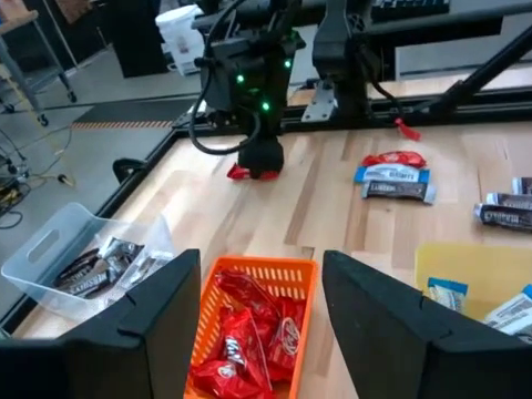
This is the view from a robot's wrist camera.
Prompt: If this image had been mistakenly mirrored left-to-right, on which side of the piled red candy at (251, 360) would the dark brown candy bar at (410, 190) appear, left or right?
Response: left

Prompt: If the photo were flipped upside down, which of the dark brown candy bar or the piled red candy at (251, 360) would end up nearer the top edge?
Response: the piled red candy

Prompt: Turning the picture 90 degrees clockwise into portrait, which half would hold the dark brown candy bar, the top or bottom?
Response: bottom

